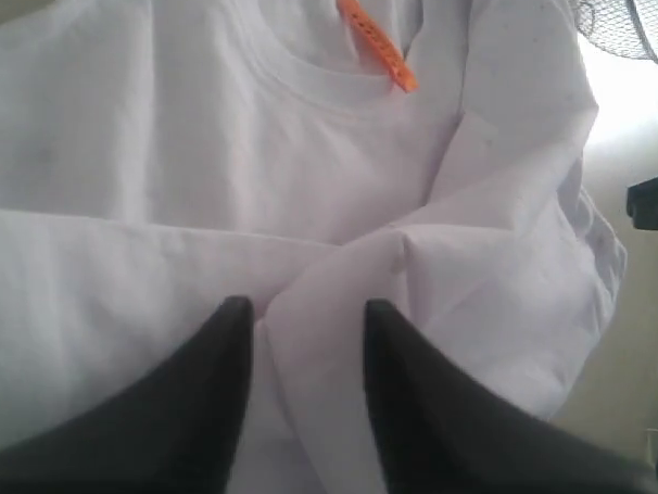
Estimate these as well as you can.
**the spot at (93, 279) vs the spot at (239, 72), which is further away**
the spot at (239, 72)

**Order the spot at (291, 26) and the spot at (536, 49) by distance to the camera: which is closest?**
the spot at (291, 26)

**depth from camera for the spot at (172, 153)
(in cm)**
16.0 centimeters

